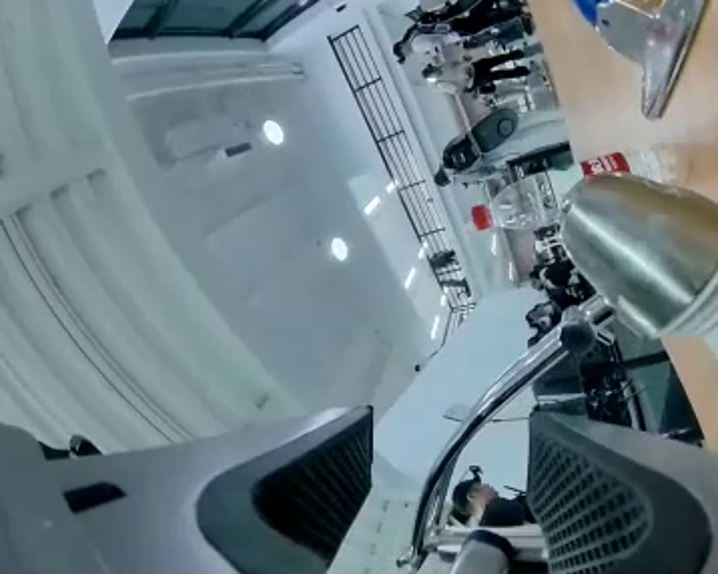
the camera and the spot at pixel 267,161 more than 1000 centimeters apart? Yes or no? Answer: no
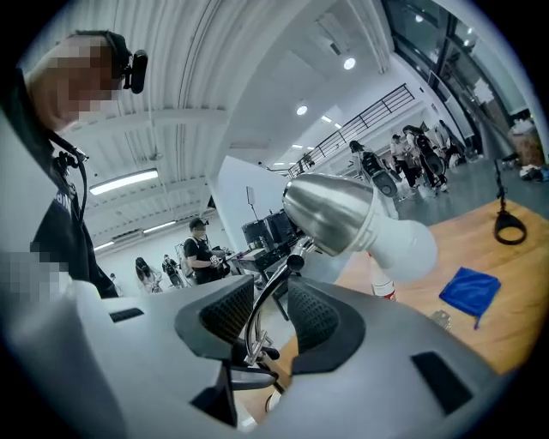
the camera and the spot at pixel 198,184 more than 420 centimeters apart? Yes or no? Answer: no
